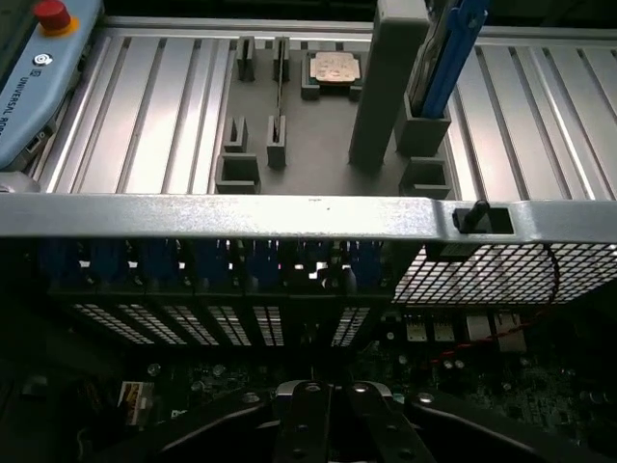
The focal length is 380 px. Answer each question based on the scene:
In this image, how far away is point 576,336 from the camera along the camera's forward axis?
0.257 metres

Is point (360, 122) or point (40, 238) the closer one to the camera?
point (40, 238)

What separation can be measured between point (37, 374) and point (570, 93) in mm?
511

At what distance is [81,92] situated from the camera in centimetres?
38.1

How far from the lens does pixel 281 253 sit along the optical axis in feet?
0.516

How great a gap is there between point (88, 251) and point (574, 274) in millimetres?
225

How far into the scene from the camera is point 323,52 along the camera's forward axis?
39.5 cm

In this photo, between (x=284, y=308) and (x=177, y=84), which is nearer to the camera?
(x=284, y=308)

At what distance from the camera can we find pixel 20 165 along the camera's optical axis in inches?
12.63

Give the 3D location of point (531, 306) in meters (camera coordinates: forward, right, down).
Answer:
(0.231, 0.138, 0.043)

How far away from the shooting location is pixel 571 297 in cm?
21.9

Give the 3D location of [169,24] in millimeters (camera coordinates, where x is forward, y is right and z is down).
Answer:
(441, -162, -248)

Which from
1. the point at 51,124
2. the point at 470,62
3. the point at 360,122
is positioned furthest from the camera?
the point at 470,62

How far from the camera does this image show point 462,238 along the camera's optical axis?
0.124 m

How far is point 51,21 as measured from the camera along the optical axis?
14.13 inches

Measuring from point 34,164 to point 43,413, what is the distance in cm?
25.8

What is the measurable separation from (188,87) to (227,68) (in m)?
0.050

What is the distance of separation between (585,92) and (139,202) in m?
0.473

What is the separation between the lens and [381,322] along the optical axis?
9.89 inches

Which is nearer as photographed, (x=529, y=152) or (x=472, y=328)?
(x=472, y=328)

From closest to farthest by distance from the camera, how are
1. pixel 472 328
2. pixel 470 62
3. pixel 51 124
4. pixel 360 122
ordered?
pixel 472 328, pixel 360 122, pixel 51 124, pixel 470 62

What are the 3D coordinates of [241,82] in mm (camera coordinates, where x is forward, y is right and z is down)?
(393, -69, -160)

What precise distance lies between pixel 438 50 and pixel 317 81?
0.135m
